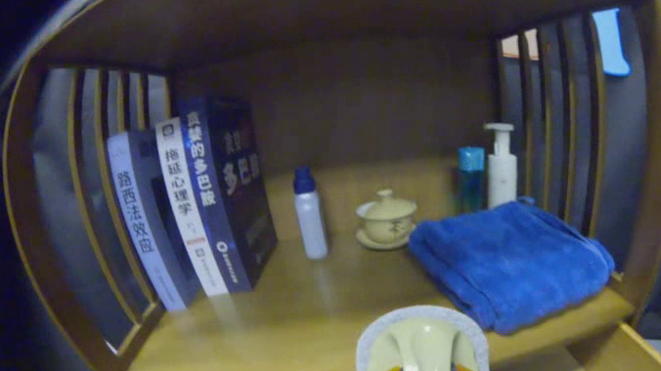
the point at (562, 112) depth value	32 centimeters.
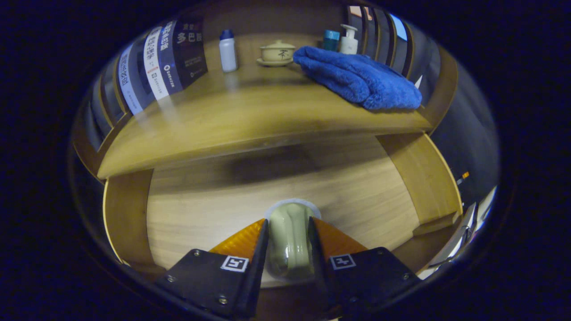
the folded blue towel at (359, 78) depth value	11 centimeters.
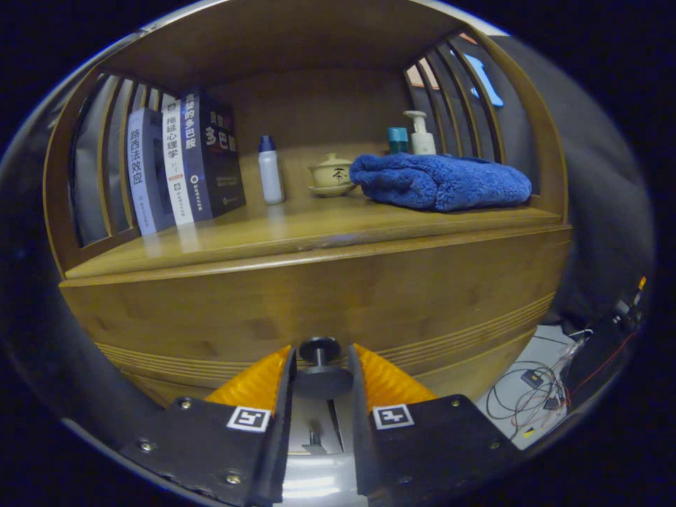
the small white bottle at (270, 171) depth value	33 centimeters.
